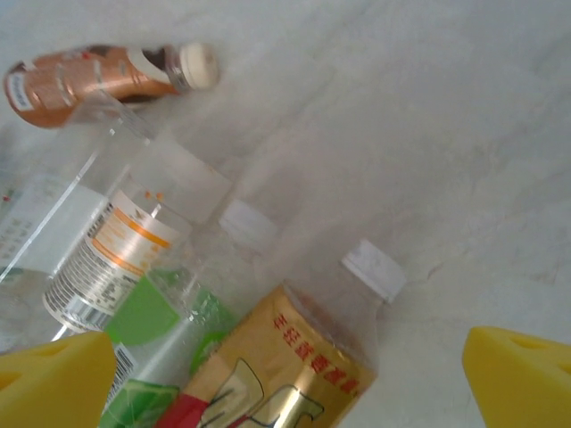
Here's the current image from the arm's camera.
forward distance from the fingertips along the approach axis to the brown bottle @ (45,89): 21.2cm
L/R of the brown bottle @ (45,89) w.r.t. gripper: left
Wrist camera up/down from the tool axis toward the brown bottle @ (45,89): up
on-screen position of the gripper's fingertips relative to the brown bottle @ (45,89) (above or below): below
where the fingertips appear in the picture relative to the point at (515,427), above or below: above
